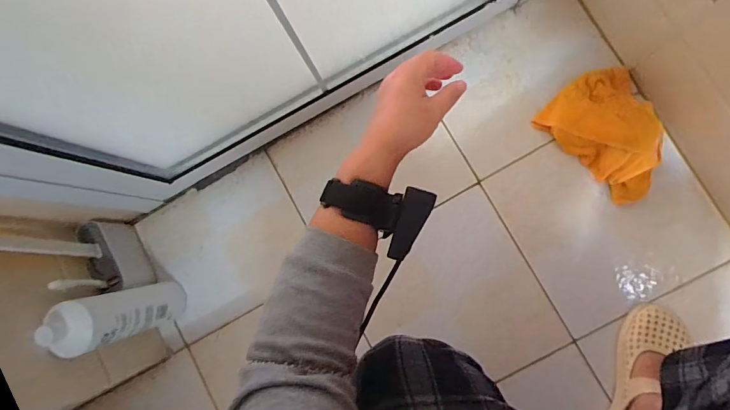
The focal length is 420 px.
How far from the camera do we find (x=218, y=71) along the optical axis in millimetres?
801

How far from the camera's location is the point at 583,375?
0.67 meters

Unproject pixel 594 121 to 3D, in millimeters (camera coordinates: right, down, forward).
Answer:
(352, -128, 648)

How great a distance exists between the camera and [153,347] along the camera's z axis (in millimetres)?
764

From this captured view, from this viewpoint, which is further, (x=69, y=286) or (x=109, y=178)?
(x=109, y=178)

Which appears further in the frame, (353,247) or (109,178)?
(109,178)

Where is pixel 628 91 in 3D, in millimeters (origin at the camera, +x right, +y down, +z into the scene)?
(409, -176, 655)

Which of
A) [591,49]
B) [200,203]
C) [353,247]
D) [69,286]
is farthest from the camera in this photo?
[200,203]

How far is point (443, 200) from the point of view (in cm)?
69.6

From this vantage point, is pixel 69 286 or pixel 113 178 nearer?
pixel 69 286

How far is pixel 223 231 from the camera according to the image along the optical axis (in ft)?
2.52

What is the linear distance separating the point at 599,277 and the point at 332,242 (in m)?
0.52

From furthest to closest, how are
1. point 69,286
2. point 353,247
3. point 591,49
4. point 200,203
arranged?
point 200,203, point 591,49, point 69,286, point 353,247

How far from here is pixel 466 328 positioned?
2.280ft

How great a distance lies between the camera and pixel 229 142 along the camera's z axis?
2.410ft

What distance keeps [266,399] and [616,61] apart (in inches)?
27.95

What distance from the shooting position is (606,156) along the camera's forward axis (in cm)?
65.7

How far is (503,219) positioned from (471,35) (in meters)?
0.32

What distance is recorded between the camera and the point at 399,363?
1.323 ft

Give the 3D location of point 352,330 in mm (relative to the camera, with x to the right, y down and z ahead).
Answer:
(-11, 112, 377)

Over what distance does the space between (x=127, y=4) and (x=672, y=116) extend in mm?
813

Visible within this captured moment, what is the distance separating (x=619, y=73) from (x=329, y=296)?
592 mm
